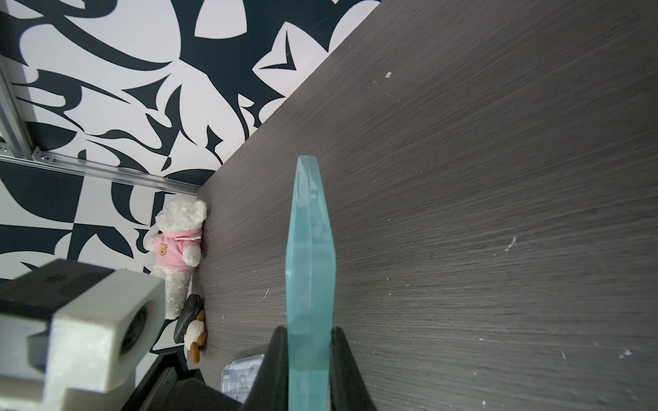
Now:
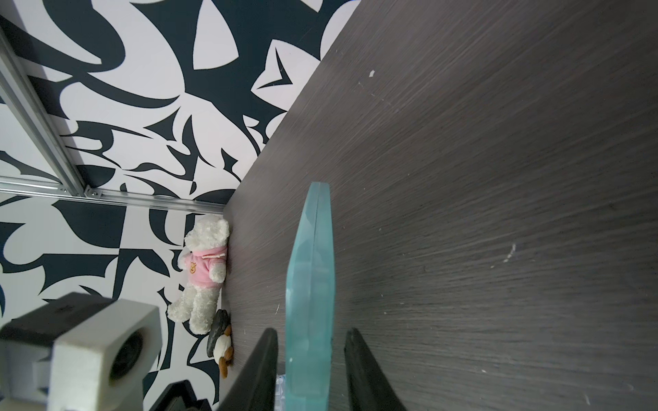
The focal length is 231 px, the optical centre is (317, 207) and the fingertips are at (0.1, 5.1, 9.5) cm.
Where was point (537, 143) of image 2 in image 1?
[540, 156]
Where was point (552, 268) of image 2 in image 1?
[544, 256]
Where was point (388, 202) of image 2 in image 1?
[399, 196]
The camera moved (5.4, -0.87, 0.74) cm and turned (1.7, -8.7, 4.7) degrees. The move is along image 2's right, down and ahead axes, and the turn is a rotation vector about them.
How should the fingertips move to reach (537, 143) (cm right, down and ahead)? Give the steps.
Same point in image 1: (540, 156)
Lens distortion: small
Without the rotation = (540, 156) rotated by (-1.7, 8.7, -4.7) degrees = (612, 132)
Parallax in x = 612 - 537 = 75 px
Pixels from centre = 612 - 317 = 295 px
Depth = (focal length · move right - pixels from centre · move ahead) / parallax = (231 · 5.4 - 295 · 0.74) / 75 = (1247.4 - 218.3) / 75 = 1029.1 / 75 = 13.7 cm
Right of the camera ≈ 13.1 cm
Down from the camera ≈ -3.5 cm
Offset = (right, down, depth) - fingertips = (13.1, -3.5, 13.7) - (0.1, 5.1, 9.5) = (13.0, -8.6, 4.2) cm
Between the fingers? no
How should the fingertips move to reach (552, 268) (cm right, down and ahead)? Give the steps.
Same point in image 1: (544, 256)
Lens distortion: small
Without the rotation = (544, 256) rotated by (-1.7, 8.7, -4.7) degrees = (632, 249)
Parallax in x = 632 - 552 = 80 px
Pixels from centre = 632 - 317 = 315 px
Depth = (focal length · move right - pixels from centre · move ahead) / parallax = (231 · 5.4 - 315 · 0.74) / 80 = (1247.4 - 233.1) / 80 = 1014.3 / 80 = 12.7 cm
Right of the camera ≈ 13.0 cm
Down from the camera ≈ 3.2 cm
Offset = (right, down, depth) - fingertips = (13.0, 3.2, 12.7) - (0.1, 5.1, 9.5) = (12.9, -1.9, 3.2) cm
Between the fingers? no
